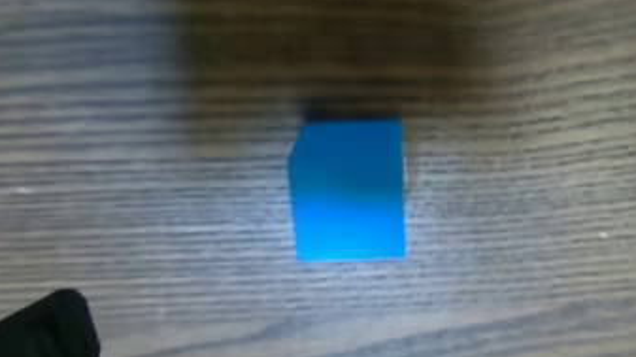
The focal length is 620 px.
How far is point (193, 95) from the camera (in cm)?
15.9
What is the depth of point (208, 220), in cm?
17.1
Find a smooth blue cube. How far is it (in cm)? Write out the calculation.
Pixel: (346, 155)
Endpoints: (345, 122), (348, 260)
Apparent size = √((348 - 345)² + (260 - 122)²) = 138 px
Real size ≈ 3.4 cm
Depth = focal length · real size / apparent size = 620 · 3.4 / 138 = 15.3 cm
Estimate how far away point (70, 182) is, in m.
0.167
